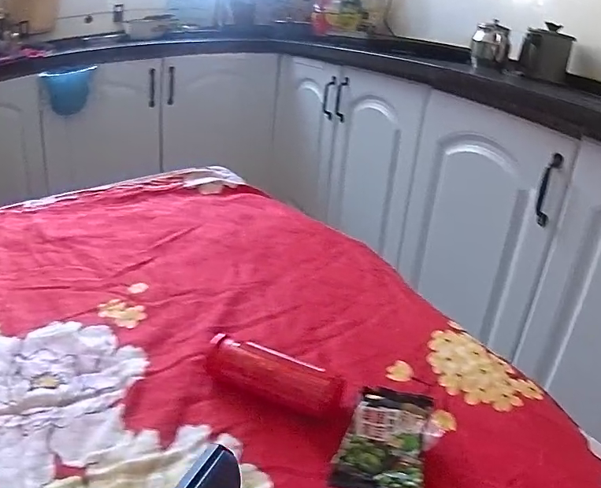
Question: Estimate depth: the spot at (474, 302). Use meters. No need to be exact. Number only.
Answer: 0.93

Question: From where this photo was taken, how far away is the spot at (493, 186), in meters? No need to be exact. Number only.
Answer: 0.84

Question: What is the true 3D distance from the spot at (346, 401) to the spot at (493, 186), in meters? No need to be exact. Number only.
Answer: 0.66

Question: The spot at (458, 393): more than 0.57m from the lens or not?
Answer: no

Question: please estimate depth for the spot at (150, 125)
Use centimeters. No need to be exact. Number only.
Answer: 156

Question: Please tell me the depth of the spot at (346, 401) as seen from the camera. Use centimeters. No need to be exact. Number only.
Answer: 30

